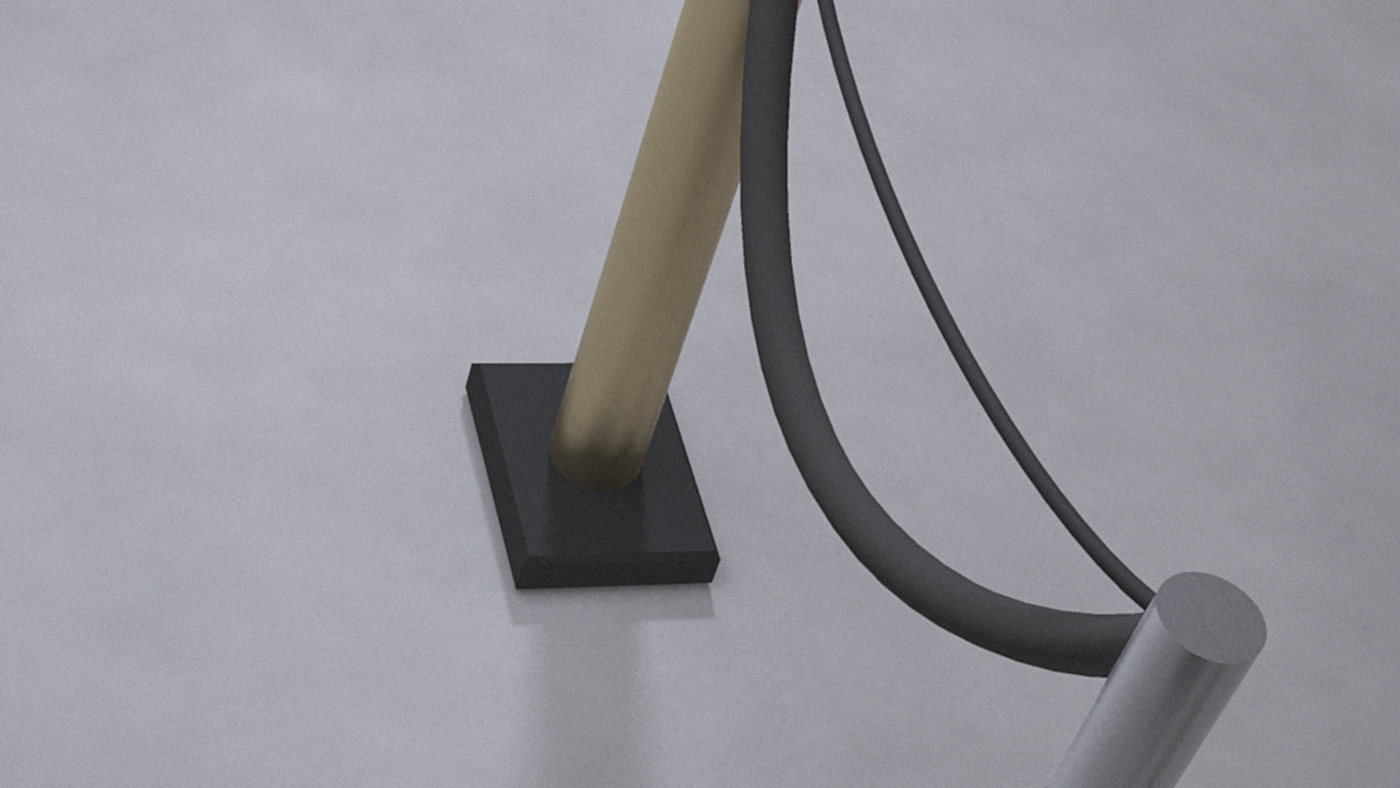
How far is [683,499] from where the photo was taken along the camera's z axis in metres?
0.803

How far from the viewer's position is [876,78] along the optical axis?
39.52 inches

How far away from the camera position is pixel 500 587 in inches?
30.72

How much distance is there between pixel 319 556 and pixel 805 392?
0.192 metres

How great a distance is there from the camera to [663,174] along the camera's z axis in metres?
0.712

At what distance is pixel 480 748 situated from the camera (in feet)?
2.420

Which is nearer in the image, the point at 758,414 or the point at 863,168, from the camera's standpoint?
the point at 758,414

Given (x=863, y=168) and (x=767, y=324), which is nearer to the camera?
(x=767, y=324)

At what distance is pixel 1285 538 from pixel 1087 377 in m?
0.088

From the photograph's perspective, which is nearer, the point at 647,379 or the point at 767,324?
the point at 767,324

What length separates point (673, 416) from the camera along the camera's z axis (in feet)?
2.717

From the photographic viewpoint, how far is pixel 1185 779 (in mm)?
795

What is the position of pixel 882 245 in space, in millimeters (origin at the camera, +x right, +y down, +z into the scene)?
(65, -53, 935)

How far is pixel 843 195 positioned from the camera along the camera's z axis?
0.949 metres

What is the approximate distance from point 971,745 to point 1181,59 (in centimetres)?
38.7

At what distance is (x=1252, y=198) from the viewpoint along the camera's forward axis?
1010 mm

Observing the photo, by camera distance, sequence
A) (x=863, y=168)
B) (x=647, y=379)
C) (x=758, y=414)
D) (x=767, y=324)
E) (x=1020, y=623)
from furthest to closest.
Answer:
(x=863, y=168), (x=758, y=414), (x=647, y=379), (x=767, y=324), (x=1020, y=623)

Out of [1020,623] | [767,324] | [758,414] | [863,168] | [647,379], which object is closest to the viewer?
[1020,623]

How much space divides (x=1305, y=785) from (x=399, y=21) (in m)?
0.418

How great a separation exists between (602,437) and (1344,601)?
0.263 metres

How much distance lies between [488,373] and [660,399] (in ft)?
0.228

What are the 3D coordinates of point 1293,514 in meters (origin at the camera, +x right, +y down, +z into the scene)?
(0.201, 0.041, 0.890)

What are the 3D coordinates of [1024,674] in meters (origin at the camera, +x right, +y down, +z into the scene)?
(0.100, 0.086, 0.808)
